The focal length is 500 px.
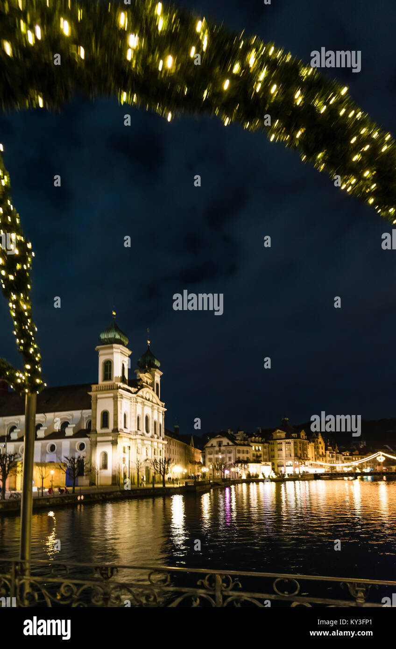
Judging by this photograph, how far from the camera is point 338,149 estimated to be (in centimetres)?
347

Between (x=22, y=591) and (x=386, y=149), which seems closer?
(x=386, y=149)

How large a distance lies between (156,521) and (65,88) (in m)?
34.6

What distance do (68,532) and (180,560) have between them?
10201 mm

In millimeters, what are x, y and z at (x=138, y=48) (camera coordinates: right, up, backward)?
(-355, 1646, -3000)

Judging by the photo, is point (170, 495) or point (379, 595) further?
point (170, 495)

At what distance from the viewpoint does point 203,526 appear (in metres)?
32.7

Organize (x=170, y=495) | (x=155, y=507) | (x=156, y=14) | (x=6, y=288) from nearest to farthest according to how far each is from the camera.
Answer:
(x=156, y=14)
(x=6, y=288)
(x=155, y=507)
(x=170, y=495)

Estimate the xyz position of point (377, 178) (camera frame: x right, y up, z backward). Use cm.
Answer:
(127, 104, -357)

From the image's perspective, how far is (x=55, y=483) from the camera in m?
71.1

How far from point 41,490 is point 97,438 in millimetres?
19311

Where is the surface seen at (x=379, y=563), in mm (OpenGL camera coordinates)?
(7872, -10357, -21750)

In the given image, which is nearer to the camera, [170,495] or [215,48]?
[215,48]

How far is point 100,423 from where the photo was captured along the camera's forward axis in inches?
3027

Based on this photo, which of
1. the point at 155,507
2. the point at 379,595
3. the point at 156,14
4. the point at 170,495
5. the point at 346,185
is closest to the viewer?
the point at 156,14

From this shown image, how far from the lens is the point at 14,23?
289 centimetres

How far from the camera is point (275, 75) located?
318 cm

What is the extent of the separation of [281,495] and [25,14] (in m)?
67.7

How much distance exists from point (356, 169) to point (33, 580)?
7.26 meters

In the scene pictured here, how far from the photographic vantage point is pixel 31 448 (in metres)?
8.30

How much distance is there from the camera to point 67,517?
36406 mm

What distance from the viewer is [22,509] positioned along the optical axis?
820cm

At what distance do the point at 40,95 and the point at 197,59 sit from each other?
1.06 metres
